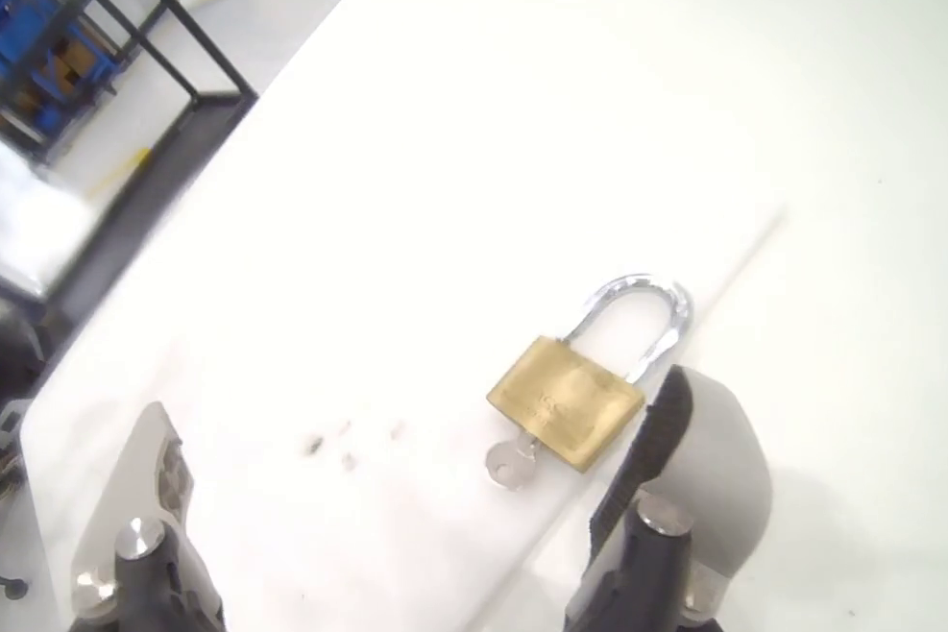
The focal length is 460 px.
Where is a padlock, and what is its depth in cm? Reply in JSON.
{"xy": [564, 401], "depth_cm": 16.7}
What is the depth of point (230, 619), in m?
0.217
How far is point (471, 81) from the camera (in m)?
0.295
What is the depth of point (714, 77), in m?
0.204
